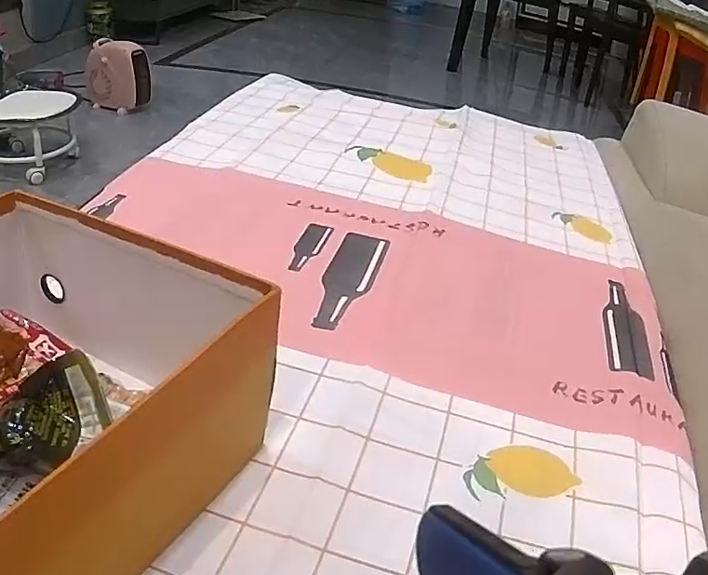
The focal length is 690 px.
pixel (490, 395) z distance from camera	19.9 in.
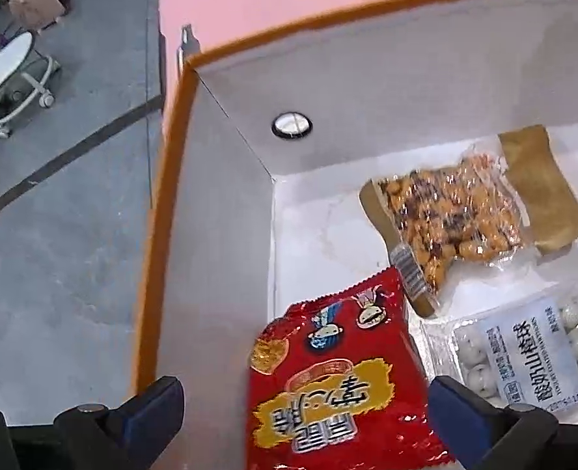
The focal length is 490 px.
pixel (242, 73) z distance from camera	9.3 in.
